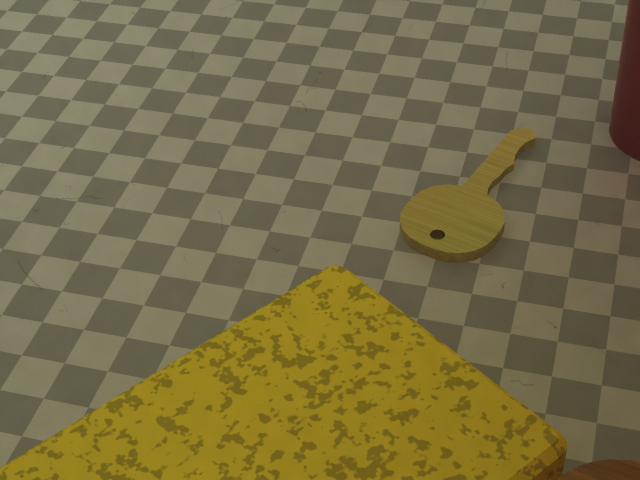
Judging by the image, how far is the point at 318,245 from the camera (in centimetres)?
30.9

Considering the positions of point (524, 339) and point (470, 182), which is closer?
point (524, 339)

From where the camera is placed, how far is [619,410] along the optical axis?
0.861 feet

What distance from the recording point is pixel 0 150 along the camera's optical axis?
13.64 inches

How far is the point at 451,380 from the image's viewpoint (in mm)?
230

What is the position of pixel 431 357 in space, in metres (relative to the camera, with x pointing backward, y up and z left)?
(-0.234, -0.024, -0.023)

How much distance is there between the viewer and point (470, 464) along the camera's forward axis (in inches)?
8.43

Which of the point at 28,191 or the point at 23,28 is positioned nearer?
the point at 28,191

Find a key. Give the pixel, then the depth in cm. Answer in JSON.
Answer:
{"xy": [463, 208], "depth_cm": 31.2}

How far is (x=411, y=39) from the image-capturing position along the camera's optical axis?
0.383m

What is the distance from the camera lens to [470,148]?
337 mm

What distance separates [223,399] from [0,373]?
77mm

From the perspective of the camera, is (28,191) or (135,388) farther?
(28,191)

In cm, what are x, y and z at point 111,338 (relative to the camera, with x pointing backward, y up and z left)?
(-28.6, -2.5, 5.2)

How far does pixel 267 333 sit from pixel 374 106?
5.19 inches

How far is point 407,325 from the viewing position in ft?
0.792
